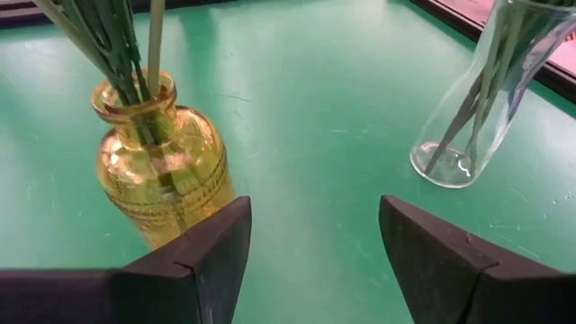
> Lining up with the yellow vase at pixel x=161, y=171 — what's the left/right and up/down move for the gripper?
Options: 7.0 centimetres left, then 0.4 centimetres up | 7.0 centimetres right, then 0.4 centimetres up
7.0 centimetres left, then 0.4 centimetres up
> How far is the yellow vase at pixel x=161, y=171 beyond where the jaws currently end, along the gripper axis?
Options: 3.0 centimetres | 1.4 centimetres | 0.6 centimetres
3.0 centimetres
